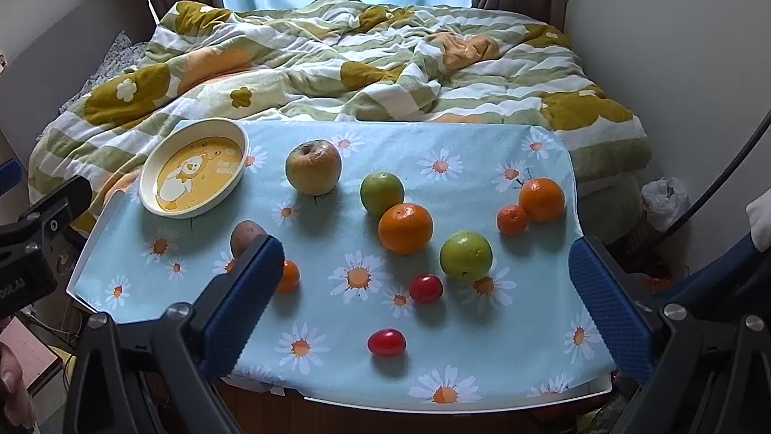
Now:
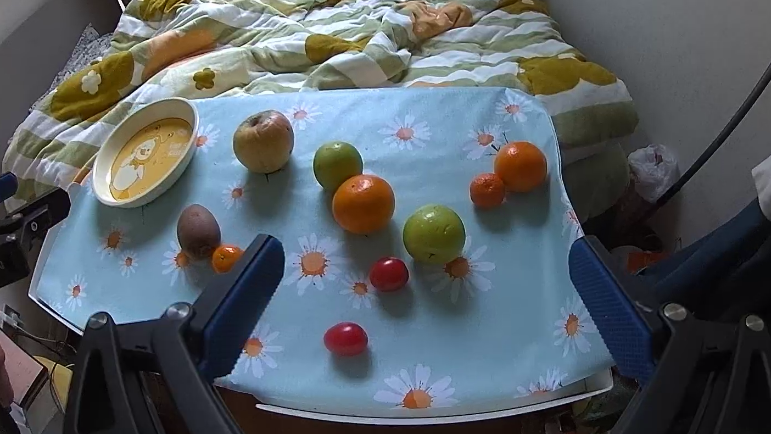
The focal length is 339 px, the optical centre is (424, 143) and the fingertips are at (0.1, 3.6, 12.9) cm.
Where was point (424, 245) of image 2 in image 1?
[458, 265]
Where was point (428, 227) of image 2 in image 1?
[462, 250]
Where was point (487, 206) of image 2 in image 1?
[512, 234]
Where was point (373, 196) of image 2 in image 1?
[415, 222]
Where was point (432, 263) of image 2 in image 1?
[463, 280]
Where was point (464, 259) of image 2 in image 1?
[490, 278]
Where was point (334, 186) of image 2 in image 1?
[380, 211]
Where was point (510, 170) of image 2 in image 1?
[532, 203]
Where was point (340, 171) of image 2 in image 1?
[386, 198]
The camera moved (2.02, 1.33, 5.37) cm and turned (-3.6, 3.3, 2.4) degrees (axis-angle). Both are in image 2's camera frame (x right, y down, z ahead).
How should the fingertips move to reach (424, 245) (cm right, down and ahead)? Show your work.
Match in image 1: (458, 265)
Lens distortion: too large to triangulate
Depth by eye: about 27.9 cm
Right of the camera: about 0.0 cm
Down from the camera: about 8.6 cm
From the fingertips = (right, down, depth) - fingertips = (0.0, 8.6, 27.9) - (0.1, 3.6, 12.9) = (-0.1, 5.0, 15.0) cm
Between the fingers? no
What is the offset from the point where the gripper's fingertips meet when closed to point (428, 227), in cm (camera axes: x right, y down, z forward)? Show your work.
Match in image 1: (462, 250)
Lens distortion: too large to triangulate
Depth by eye: about 28.2 cm
Right of the camera = (x - centre x) * depth / focal length = (428 - 424) * 28.2 / 339 = 0.3 cm
Down from the camera = (y - centre y) * depth / focal length = (227 - 143) * 28.2 / 339 = 7.0 cm
From the fingertips = (right, down, depth) - fingertips = (0.3, 7.0, 28.2) - (0.1, 3.6, 12.9) = (0.2, 3.4, 15.3) cm
Between the fingers? no
